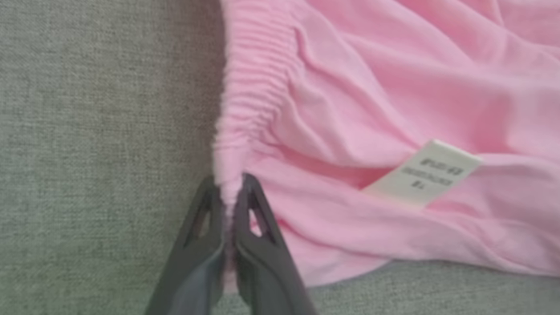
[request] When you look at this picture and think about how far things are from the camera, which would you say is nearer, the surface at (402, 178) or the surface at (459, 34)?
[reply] The surface at (402, 178)
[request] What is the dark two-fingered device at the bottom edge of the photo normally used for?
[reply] It is used for grasping and holding objects.
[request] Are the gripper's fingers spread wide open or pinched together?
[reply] pinched together
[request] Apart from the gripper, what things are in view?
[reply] pink gathered fabric, white printed label, grey woven surface
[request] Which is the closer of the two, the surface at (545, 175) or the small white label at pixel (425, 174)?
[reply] The small white label at pixel (425, 174)
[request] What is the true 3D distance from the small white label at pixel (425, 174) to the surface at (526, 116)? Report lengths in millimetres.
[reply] Around 64 mm
